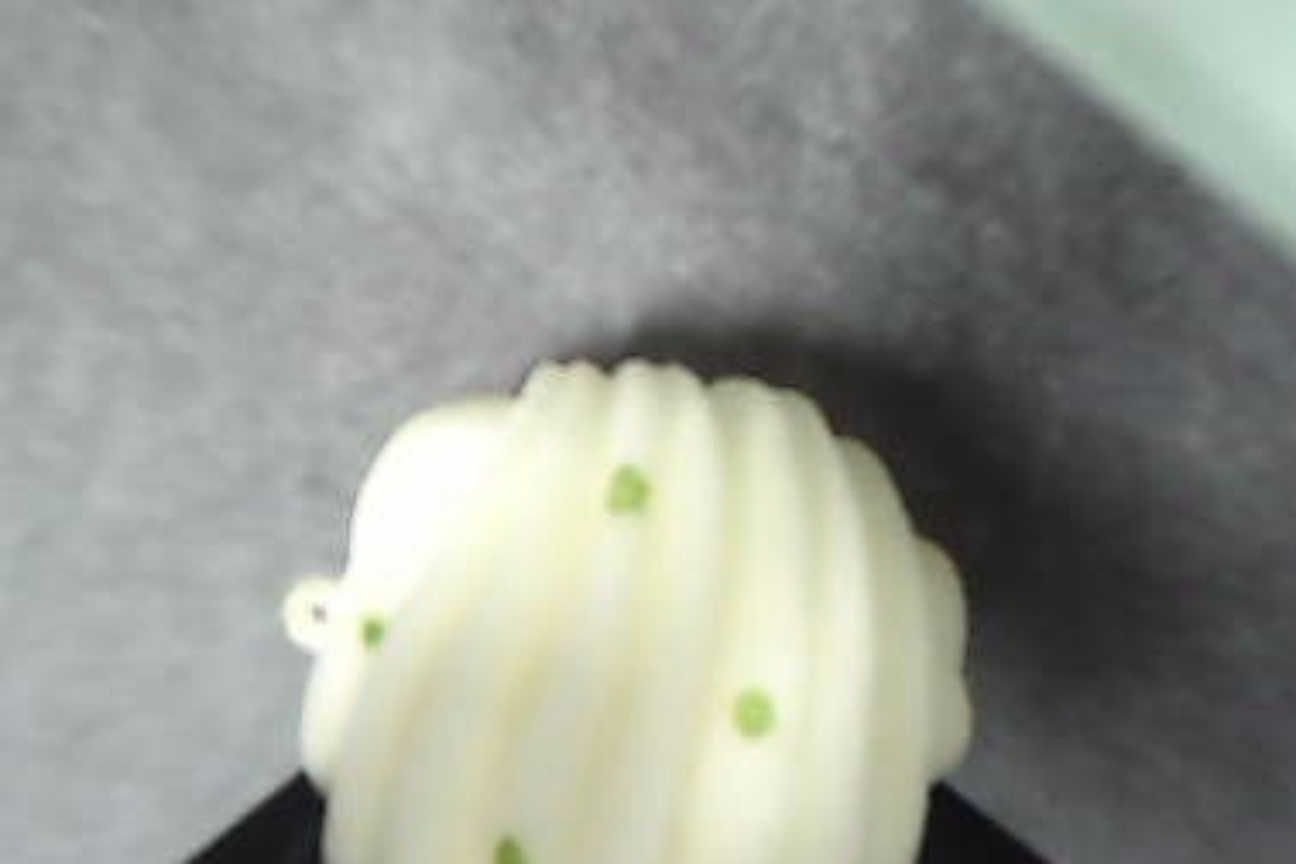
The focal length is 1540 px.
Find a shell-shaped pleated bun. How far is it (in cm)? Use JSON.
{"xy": [629, 776], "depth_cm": 9.4}
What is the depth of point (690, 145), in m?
0.12
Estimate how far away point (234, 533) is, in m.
0.13
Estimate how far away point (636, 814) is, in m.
0.09
